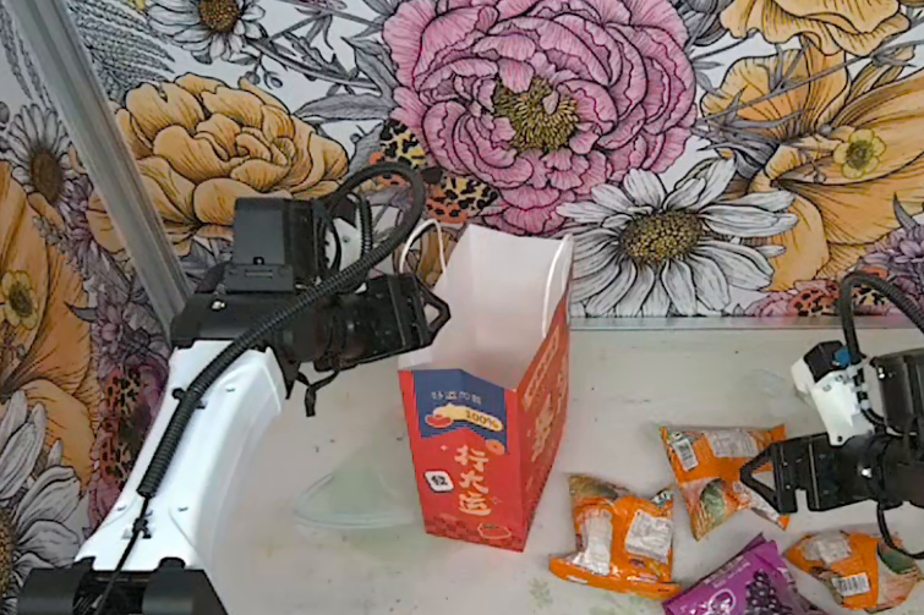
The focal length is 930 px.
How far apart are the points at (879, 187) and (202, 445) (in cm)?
86.3
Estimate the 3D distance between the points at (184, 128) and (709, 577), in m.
0.763
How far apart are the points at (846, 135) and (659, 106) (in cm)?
21.8
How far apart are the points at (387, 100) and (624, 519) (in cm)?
52.8
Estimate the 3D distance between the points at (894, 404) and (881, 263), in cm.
51.6
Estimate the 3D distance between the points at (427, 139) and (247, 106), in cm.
19.9
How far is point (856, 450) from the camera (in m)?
0.807
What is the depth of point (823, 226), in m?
1.164
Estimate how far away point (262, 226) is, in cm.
67.4
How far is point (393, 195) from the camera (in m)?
1.123
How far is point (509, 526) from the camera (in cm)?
98.4
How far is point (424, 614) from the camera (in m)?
0.968
